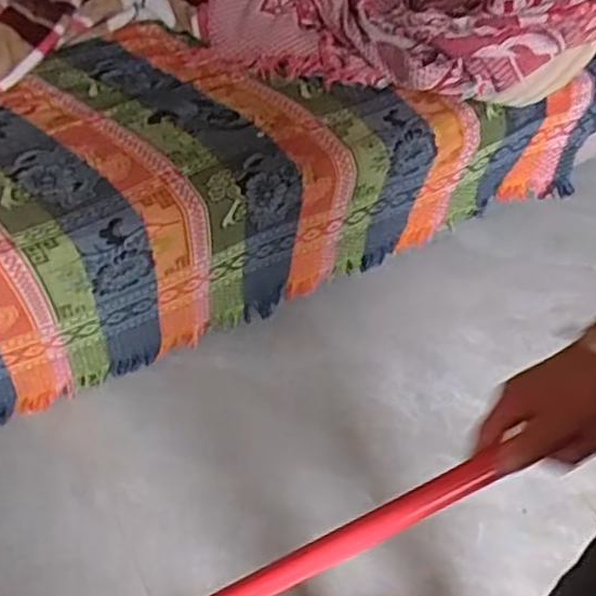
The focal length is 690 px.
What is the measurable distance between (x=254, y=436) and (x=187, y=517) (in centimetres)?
18.9

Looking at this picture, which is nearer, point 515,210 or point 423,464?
point 423,464

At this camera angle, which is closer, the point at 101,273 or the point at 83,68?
the point at 101,273

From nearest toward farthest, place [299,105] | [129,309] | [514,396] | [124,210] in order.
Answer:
[514,396]
[124,210]
[129,309]
[299,105]

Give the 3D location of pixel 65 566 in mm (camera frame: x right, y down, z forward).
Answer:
(-370, 427, 1068)

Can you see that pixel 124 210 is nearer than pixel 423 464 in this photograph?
Yes

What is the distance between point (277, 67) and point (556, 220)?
0.859 m

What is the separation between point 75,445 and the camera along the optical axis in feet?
3.875

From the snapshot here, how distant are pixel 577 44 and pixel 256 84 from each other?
21.08 inches

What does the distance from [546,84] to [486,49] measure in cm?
14.7

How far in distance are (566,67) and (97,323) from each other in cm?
89.8

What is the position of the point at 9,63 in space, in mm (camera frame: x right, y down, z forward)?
(-499, -406, 1132)

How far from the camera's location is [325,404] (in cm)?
132.0

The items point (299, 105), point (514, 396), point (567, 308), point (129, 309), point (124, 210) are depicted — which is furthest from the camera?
point (567, 308)

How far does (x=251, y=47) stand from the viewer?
1.288 m

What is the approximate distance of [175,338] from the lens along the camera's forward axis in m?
1.257

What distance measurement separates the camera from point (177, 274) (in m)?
1.124

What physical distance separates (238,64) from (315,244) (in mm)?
371

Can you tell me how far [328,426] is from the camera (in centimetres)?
129.5

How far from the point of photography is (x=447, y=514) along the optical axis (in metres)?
1.199

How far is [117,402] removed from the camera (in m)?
1.235

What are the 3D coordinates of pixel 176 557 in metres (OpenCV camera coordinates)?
(-0.198, 0.421, 1.109)

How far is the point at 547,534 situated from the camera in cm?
119.4
